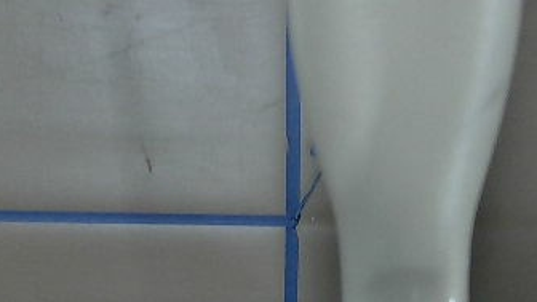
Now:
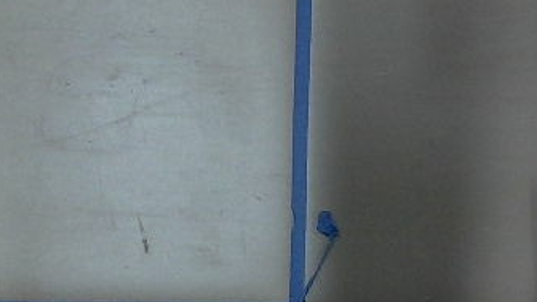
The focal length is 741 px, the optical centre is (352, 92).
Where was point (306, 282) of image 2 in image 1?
[301, 198]
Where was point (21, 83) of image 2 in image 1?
[16, 18]
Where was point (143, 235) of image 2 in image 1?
[146, 156]
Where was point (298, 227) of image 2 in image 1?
[293, 151]
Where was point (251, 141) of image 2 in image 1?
[246, 74]
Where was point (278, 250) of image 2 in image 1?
[274, 171]
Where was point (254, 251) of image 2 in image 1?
[252, 172]
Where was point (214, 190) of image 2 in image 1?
[212, 118]
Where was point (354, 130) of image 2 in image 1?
hidden
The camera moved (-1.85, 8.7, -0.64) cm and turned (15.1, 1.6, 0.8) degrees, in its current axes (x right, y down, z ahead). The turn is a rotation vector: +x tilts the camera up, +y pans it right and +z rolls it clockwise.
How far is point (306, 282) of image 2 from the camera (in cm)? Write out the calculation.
Match in image 1: (301, 198)
Lens distortion: small
With the camera's turn undone = (301, 198) rotated by (-15.1, -1.6, -0.8) degrees = (278, 412)
Parallax in y = 412 - 282 = 130 px
Pixels from centre = 412 - 92 = 320 px
Depth = (focal length · move down - pixels from centre · move ahead) / parallax = (741 · 8.7 - 320 · (-0.64)) / 130 = (6446.7 - (-204.8)) / 130 = 6651.5 / 130 = 51.2 cm
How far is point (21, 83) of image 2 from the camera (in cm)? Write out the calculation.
Match in image 1: (16, 18)
Lens distortion: small
With the camera's turn undone = (16, 18) rotated by (-15.1, -1.6, -0.8) degrees = (-12, 220)
Parallax in y = 220 - 83 = 137 px
Pixels from centre = 220 - 92 = 128 px
Depth = (focal length · move down - pixels from centre · move ahead) / parallax = (741 · 8.7 - 128 · (-0.64)) / 137 = (6446.7 - (-81.92)) / 137 = 6528.62 / 137 = 47.7 cm
